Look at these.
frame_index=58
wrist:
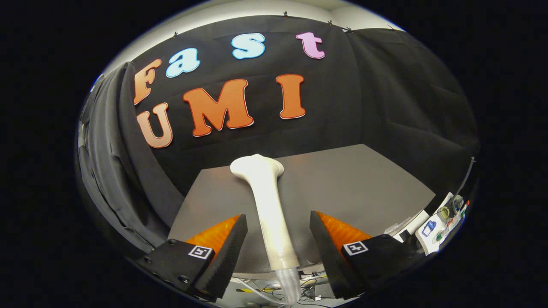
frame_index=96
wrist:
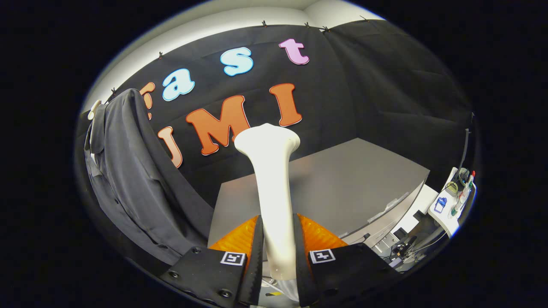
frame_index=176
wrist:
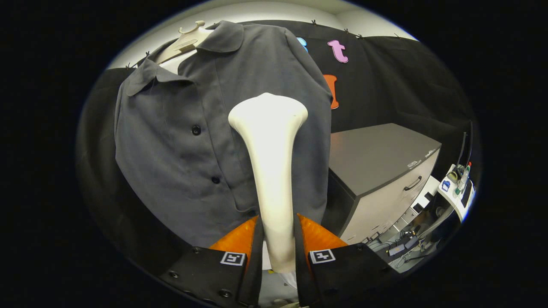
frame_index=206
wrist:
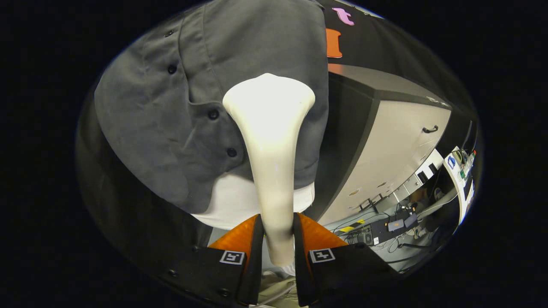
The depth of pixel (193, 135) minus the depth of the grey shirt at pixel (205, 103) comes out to three centimetres.
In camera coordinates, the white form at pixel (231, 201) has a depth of twenty-eight centimetres.
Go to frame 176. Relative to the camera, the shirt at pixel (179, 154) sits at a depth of nineteen centimetres.
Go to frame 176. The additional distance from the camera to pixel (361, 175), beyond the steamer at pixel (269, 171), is thirteen centimetres.
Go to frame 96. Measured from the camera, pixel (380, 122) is eighty-five centimetres away.
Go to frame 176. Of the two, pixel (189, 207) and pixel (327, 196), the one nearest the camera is pixel (189, 207).
